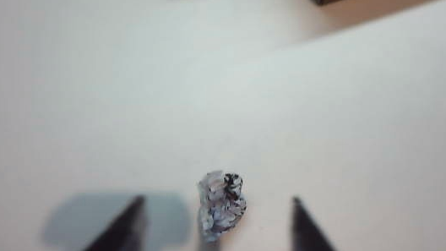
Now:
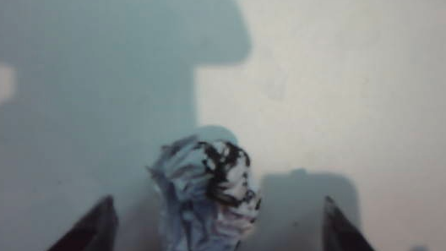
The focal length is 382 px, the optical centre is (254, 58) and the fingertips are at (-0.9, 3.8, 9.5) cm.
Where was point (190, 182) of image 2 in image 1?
[217, 188]
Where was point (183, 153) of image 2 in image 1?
[215, 175]
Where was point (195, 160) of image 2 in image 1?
[220, 178]
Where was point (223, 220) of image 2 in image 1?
[229, 207]
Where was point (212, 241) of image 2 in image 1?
[223, 217]
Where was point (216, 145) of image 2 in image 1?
[229, 173]
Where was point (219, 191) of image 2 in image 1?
[230, 189]
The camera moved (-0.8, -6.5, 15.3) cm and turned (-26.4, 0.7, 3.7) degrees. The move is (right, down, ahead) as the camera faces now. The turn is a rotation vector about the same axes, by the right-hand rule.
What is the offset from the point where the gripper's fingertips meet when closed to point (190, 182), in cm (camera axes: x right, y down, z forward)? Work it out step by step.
In image 1: (217, 188)
Lens distortion: small
Without the rotation = (217, 188) rotated by (26.4, -0.7, -3.7) degrees = (217, 9)
Disparity in y = 9 - 182 = -173 px
Pixels from centre = 9 - 58 = -49 px
Depth = (focal length × move down - pixels from centre × move ahead) / disparity = (382 × (-6.5) - (-49) × 15.3) / (-173) = (-2483 - (-749.7)) / (-173) = -1733.3 / (-173) = 10.0 cm
Right of the camera = (x - centre x) × depth / focal length = (190 - 254) × 10.0 / 382 = -1.7 cm
Down from the camera = (y - centre y) × depth / focal length = (182 - 58) × 10.0 / 382 = 3.2 cm
Offset = (right, down, depth) - fingertips = (-1.7, 3.2, 10.0) - (-0.9, 3.8, 9.5) = (-0.8, -0.6, 0.5) cm
Between the fingers? maybe
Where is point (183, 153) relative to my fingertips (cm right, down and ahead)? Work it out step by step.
In image 1: (215, 175)
Lens distortion: small
Without the rotation = (215, 175) rotated by (26.4, -0.7, -3.7) degrees = (213, -3)
Disparity in y = -3 - 153 = -156 px
Pixels from centre = -3 - 58 = -61 px
Depth = (focal length × move down - pixels from centre × move ahead) / disparity = (382 × (-6.5) - (-61) × 15.3) / (-156) = (-2483 - (-933.3)) / (-156) = -1549.7 / (-156) = 9.9 cm
Right of the camera = (x - centre x) × depth / focal length = (183 - 254) × 9.9 / 382 = -1.8 cm
Down from the camera = (y - centre y) × depth / focal length = (153 - 58) × 9.9 / 382 = 2.5 cm
Offset = (right, down, depth) - fingertips = (-1.8, 2.5, 9.9) - (-0.9, 3.8, 9.5) = (-0.9, -1.3, 0.4) cm
Between the fingers? maybe
